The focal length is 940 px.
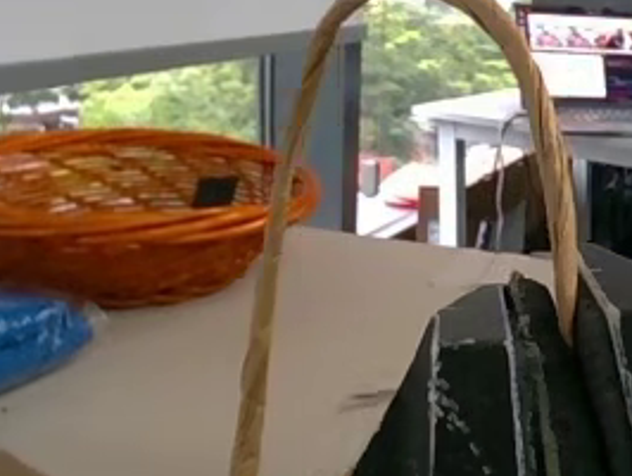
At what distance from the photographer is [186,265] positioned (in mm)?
590

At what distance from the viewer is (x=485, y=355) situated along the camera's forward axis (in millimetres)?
72

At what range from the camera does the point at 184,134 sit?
763 millimetres

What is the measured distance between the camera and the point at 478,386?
6.9cm

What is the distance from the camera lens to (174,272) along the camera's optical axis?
0.590 meters

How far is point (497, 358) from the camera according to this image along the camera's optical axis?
72 mm

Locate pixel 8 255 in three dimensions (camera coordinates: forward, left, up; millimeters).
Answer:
(574, 176, -11)

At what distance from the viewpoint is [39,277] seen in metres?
0.586

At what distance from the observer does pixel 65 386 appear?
1.682ft

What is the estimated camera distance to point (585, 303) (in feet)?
0.257
